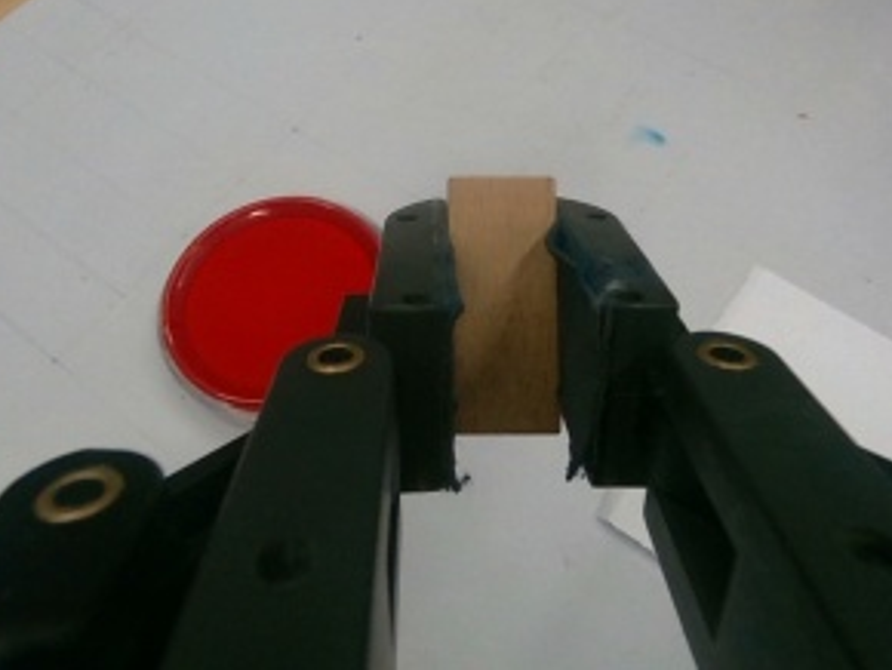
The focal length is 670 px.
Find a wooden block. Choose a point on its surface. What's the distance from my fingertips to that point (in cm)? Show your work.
Where the fingertips would meet: at (491, 272), depth ≈ 10.8 cm
Wooden block: at (499, 207), depth ≈ 10.1 cm
Forward = object depth − fingertip depth = 10.1 − 10.8 = -0.7 cm
Right of the fingertips ≈ 0.1 cm
Down from the fingertips ≈ -1.0 cm
Distance = √(forward² + right² + down²) = √((-0.7)² + 0.1² + (-1.0)²) = 1.2 cm
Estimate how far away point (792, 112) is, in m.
0.257
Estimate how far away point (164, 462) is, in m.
0.206
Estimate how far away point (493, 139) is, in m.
0.256
